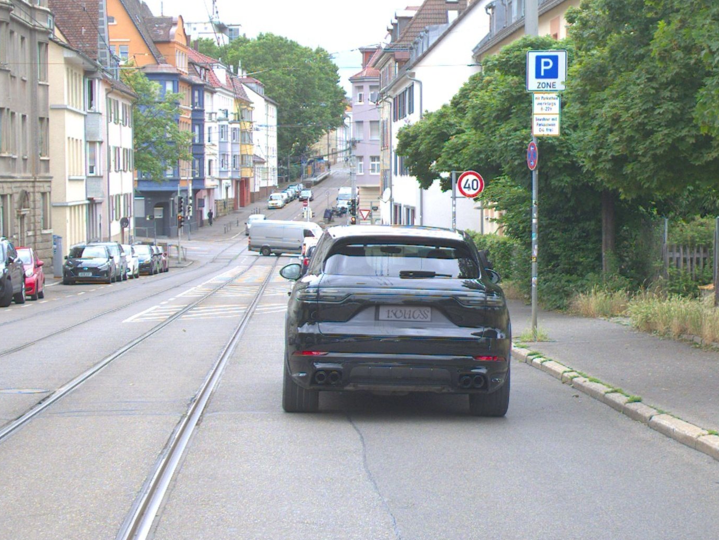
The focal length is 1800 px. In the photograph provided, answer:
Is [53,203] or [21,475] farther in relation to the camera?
[53,203]

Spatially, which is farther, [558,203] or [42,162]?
[42,162]

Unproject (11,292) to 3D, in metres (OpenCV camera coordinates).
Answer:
(-8.22, 0.53, 42.74)

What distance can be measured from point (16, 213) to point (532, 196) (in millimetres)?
35243

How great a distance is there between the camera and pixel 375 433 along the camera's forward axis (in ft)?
47.6

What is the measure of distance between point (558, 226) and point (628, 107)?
1298 centimetres

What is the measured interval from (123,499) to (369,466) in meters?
2.30

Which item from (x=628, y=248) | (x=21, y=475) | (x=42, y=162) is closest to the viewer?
(x=21, y=475)

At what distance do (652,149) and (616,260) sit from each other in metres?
12.2

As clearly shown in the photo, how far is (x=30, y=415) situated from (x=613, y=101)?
1021 cm

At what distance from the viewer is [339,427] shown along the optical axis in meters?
14.8

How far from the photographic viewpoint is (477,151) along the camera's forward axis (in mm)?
40453

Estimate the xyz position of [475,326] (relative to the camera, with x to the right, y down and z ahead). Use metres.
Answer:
(0.94, 0.46, 14.66)

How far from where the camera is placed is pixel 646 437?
581 inches

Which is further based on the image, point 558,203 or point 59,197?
point 59,197

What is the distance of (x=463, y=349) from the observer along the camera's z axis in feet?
48.2

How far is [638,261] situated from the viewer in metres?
35.6

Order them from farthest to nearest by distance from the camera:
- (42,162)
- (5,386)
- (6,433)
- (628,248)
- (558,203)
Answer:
(42,162)
(558,203)
(628,248)
(5,386)
(6,433)

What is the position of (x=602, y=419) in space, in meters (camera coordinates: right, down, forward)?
(2.22, 1.35, 16.42)

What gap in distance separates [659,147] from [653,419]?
6.63 m

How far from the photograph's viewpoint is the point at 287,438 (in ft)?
45.4

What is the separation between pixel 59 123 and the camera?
7925 cm

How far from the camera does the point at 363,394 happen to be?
15.3 m
